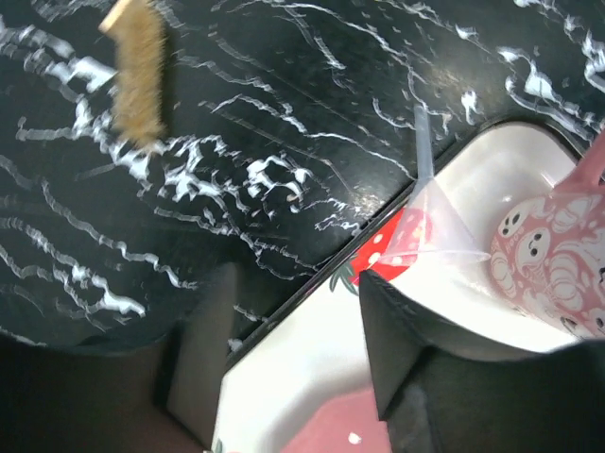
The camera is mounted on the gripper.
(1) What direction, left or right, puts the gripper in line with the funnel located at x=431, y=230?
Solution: right
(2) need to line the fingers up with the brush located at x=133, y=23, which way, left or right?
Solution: left
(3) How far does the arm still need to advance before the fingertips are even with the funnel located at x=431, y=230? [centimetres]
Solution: 7.6cm
